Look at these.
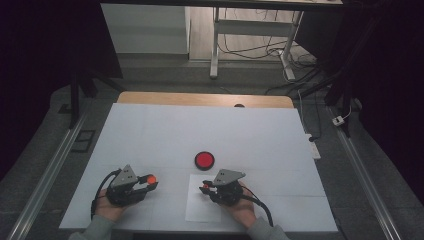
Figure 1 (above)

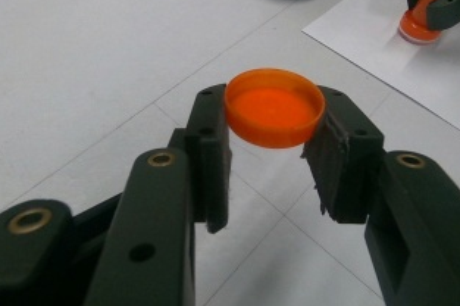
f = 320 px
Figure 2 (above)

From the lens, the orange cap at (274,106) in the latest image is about 4.1 inches away.
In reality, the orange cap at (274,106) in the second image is 1.2 inches wide.
